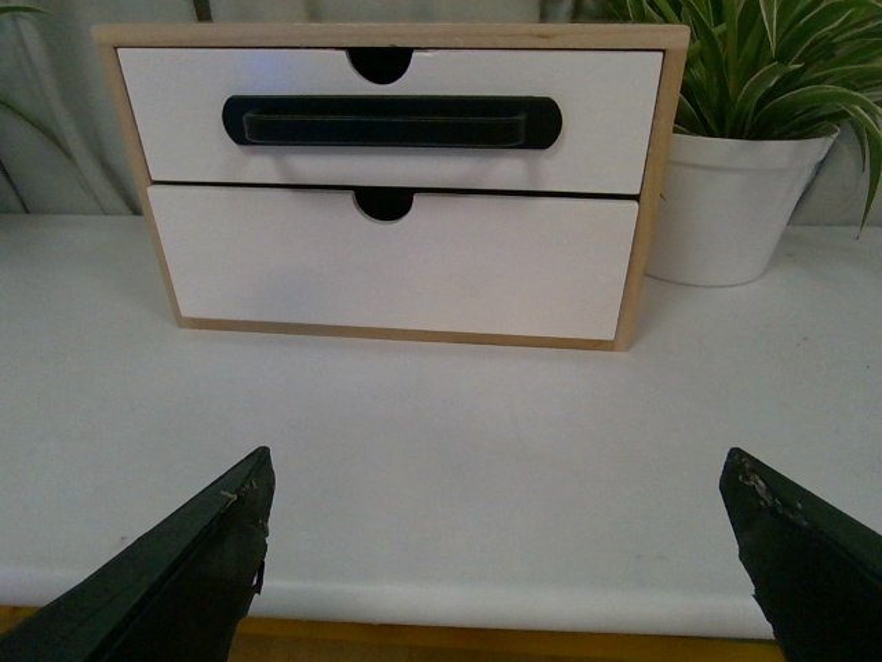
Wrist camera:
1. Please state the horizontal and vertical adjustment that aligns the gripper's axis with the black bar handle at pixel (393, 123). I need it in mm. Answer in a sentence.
Centering the claw on the black bar handle at pixel (393, 123) means moving it 36 mm to the left and 20 mm up.
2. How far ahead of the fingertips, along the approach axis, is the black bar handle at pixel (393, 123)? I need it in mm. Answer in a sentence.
In the gripper's forward direction, the gap from the tips to the black bar handle at pixel (393, 123) measures 248 mm.
